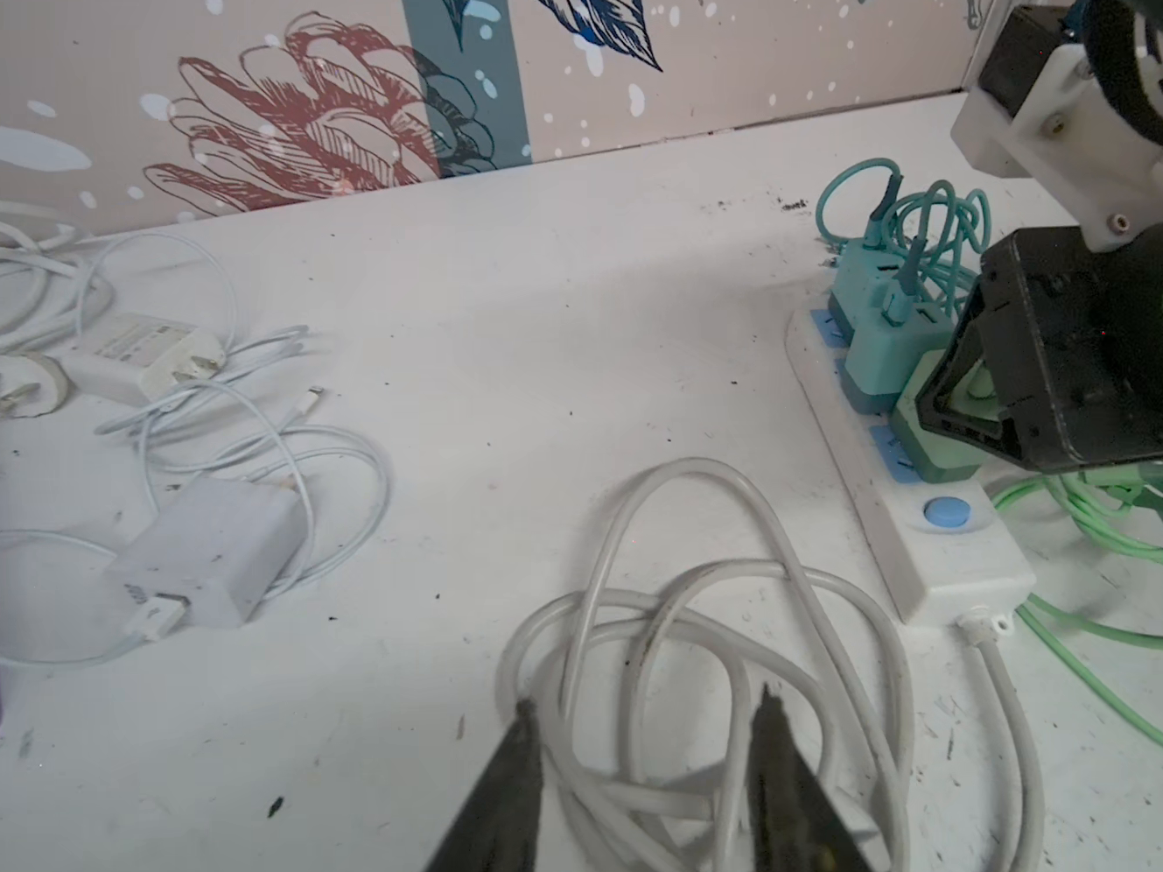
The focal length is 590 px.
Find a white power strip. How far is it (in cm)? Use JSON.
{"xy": [949, 570], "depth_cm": 24.7}
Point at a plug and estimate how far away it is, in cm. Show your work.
Position in the image: (22, 383)
Edge pixels: (16, 353), (23, 416)
Apparent size = sqrt((23 - 16)^2 + (416 - 353)^2) = 63 px
True size ≈ 3.2 cm
Distance = focal length * true size / apparent size = 590 * 3.2 / 63 = 30.0 cm
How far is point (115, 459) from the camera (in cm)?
30.3
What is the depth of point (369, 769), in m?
0.215
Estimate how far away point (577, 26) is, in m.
0.529
